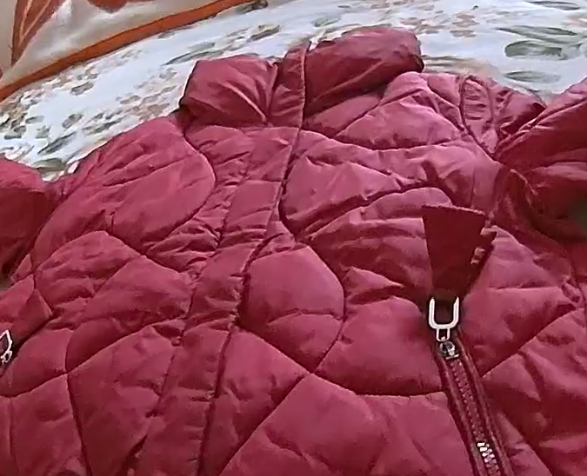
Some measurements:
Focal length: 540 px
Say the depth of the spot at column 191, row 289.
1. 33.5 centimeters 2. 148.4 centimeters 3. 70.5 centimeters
1

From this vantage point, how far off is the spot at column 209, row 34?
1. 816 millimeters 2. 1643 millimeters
1

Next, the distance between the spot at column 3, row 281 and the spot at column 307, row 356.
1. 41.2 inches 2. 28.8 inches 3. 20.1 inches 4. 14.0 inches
4

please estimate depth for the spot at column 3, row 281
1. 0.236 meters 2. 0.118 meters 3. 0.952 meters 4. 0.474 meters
4

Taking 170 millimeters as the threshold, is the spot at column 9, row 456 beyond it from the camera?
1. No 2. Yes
2

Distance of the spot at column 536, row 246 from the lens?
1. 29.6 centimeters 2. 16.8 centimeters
1

